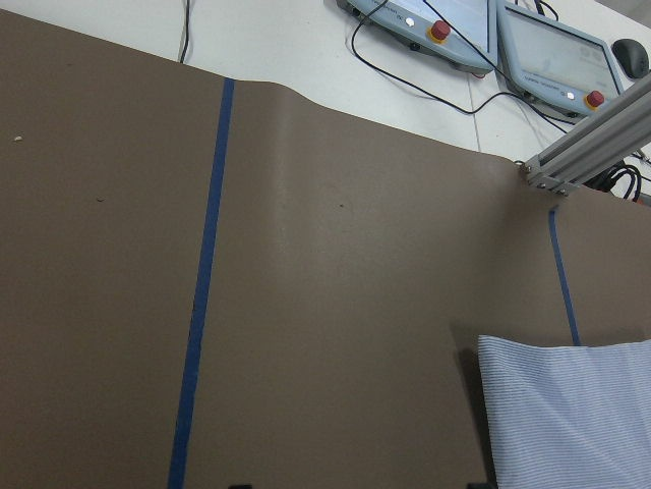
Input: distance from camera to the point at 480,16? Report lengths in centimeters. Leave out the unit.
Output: 84
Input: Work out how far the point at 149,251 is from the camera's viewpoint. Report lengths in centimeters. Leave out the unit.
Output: 37
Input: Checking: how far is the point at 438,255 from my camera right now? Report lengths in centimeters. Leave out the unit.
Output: 48
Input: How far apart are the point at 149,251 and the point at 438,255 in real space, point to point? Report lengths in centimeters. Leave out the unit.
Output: 28
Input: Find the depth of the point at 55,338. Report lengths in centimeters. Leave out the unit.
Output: 32
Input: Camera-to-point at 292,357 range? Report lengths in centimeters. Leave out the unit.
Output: 38
